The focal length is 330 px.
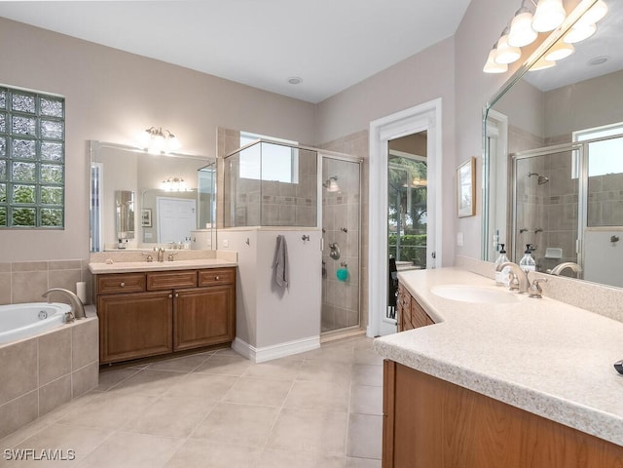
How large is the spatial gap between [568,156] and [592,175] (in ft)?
0.51

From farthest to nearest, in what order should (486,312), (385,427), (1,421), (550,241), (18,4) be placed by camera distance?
(18,4) > (1,421) > (550,241) > (486,312) > (385,427)

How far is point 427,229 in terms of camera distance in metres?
3.13

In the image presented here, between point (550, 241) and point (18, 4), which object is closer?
point (550, 241)

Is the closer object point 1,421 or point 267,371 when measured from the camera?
point 1,421

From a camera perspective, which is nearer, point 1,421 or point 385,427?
point 385,427

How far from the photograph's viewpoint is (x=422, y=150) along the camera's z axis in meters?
3.25

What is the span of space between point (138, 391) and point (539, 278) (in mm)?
2588

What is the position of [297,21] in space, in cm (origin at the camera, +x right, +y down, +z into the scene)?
(-11, -170, 266)

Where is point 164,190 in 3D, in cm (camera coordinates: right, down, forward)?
(-147, -44, 334)

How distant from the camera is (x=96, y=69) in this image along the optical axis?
117 inches

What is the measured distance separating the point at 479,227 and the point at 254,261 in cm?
181

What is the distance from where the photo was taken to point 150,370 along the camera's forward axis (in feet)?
8.93

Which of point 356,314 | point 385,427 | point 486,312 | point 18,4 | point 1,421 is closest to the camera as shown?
point 385,427

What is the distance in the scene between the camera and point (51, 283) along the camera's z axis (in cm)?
278

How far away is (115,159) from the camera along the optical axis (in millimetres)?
3084

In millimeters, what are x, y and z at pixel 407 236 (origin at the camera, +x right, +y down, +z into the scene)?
(982, 25, 3400)

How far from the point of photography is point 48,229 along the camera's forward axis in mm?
2781

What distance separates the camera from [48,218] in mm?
2793

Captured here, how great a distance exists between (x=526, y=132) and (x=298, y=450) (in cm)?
199

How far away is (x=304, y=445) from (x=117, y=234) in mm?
2457

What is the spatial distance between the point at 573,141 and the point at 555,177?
0.16 meters

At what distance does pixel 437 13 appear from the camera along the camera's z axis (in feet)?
8.37
